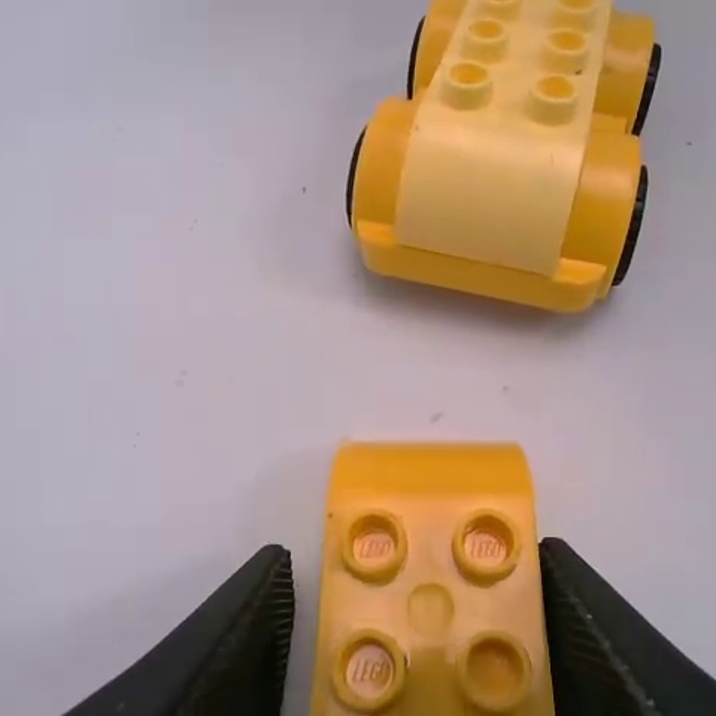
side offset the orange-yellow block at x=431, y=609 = 0.1 inches right
